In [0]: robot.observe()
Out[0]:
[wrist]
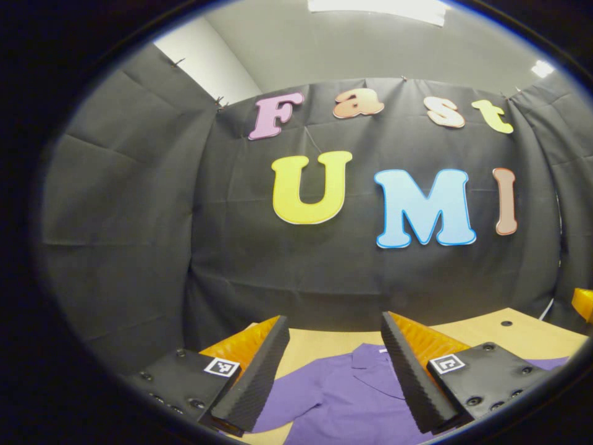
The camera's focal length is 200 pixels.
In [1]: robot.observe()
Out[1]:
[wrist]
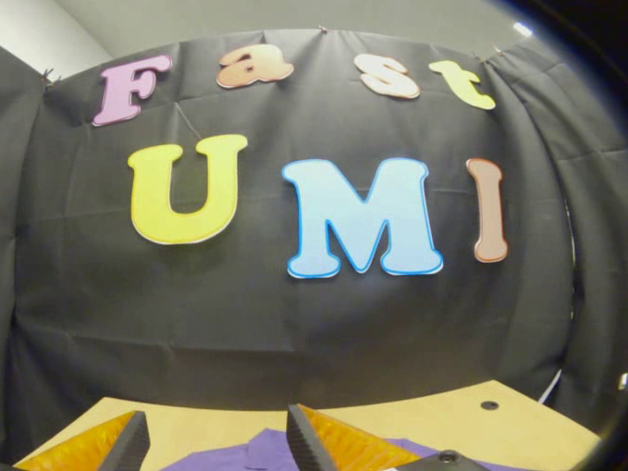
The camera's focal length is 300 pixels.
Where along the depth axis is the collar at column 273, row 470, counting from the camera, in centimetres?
37.2 centimeters
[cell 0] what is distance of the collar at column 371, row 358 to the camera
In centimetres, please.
43.6 centimeters
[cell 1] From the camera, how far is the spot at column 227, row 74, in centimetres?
95.3 centimeters
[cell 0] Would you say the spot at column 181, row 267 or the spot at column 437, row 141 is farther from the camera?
the spot at column 181, row 267
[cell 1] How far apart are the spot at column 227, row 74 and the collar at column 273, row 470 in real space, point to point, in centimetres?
134.0 centimeters
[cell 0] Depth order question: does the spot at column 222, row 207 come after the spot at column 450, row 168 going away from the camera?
yes
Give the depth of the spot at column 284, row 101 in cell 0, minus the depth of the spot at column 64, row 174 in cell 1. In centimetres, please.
33.7 centimeters
